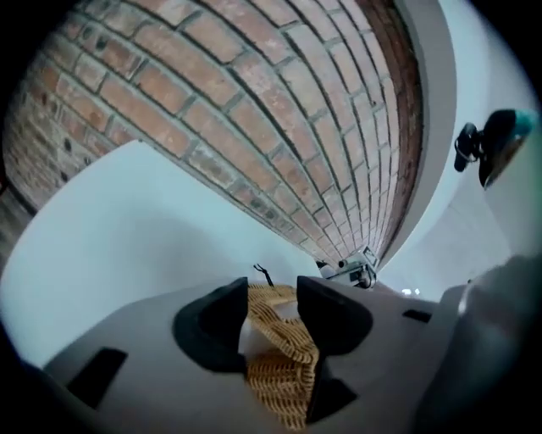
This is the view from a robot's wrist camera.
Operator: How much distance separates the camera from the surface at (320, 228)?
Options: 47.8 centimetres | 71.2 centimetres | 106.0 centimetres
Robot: 47.8 centimetres
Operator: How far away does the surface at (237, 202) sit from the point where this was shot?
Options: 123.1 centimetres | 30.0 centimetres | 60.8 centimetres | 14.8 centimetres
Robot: 30.0 centimetres
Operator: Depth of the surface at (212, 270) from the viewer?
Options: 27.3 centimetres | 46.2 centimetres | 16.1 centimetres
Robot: 16.1 centimetres
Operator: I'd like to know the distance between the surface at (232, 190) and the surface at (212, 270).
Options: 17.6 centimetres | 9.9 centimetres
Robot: 17.6 centimetres
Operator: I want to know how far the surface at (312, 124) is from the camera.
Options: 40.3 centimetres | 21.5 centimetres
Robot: 21.5 centimetres
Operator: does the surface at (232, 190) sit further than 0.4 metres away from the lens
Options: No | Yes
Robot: No
